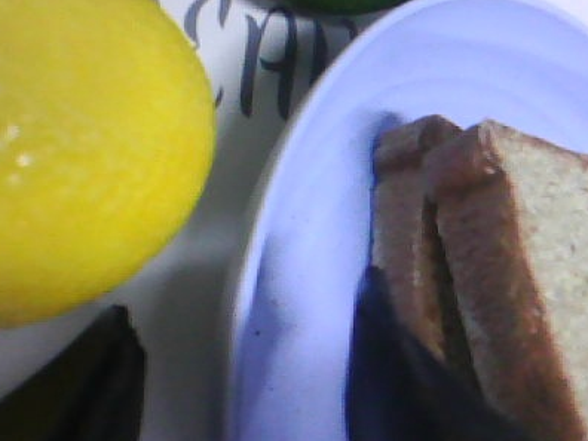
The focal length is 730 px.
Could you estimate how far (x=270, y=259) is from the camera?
0.544 feet

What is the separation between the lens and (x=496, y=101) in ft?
0.724

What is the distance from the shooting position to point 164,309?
14.9 cm

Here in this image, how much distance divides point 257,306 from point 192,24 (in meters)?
0.066

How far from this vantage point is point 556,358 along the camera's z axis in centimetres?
14.0

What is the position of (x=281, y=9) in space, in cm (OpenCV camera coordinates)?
(-0.3, -5.4, 18.5)

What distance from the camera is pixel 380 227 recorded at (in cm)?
18.1

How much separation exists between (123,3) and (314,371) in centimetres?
10.1

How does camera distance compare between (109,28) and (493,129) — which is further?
(493,129)

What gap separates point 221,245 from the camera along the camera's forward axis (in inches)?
6.34

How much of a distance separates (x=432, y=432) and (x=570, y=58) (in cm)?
16.6

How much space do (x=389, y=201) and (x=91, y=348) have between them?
9.8 cm

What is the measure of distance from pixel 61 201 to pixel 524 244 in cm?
10.0

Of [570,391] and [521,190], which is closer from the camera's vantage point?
[570,391]

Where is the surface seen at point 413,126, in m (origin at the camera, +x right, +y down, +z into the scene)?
(0.030, -0.023, 0.181)

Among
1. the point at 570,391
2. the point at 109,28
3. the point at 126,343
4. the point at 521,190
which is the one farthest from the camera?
the point at 521,190

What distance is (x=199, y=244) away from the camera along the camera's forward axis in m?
0.157

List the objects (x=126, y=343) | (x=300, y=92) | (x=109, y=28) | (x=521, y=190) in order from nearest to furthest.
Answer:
(x=109, y=28) → (x=126, y=343) → (x=521, y=190) → (x=300, y=92)

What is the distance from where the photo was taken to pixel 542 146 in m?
0.169

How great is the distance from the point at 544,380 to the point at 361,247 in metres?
0.061

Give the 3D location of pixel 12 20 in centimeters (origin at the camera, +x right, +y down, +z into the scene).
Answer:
(-3.1, -2.2, 7.9)

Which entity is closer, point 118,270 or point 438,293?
point 118,270

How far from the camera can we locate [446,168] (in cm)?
16.7
